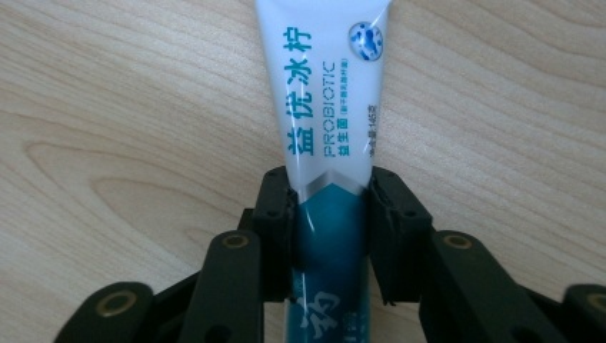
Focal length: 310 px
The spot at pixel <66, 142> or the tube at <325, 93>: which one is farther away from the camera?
spot at pixel <66, 142>
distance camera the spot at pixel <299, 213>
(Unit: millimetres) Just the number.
83
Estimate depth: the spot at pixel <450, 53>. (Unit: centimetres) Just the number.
11.0
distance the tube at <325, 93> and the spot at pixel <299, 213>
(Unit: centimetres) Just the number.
3.2
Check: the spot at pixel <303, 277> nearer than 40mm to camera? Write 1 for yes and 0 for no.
0
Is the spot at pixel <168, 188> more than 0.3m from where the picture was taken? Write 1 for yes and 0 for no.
0
